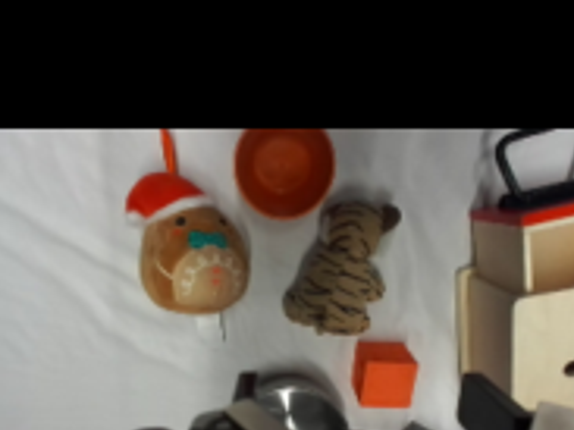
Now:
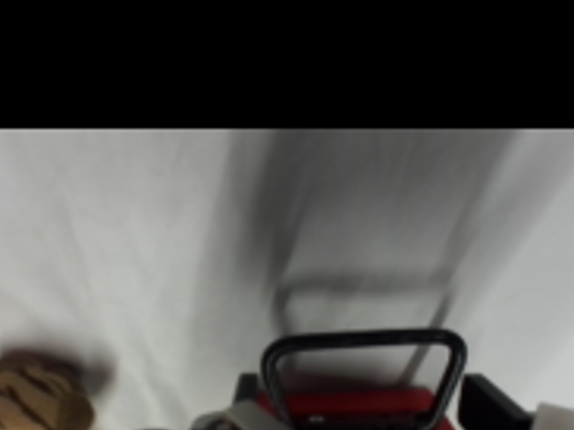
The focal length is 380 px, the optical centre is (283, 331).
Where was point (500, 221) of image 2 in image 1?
out of view
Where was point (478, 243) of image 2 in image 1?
out of view
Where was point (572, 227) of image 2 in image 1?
out of view
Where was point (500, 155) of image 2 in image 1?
out of view
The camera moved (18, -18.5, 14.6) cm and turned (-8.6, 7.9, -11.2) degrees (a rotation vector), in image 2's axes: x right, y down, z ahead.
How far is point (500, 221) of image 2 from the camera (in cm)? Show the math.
In image 1: out of view, so can't triangulate
Depth: about 19.2 cm
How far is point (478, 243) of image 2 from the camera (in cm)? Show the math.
In image 1: out of view, so can't triangulate
Depth: about 19.8 cm
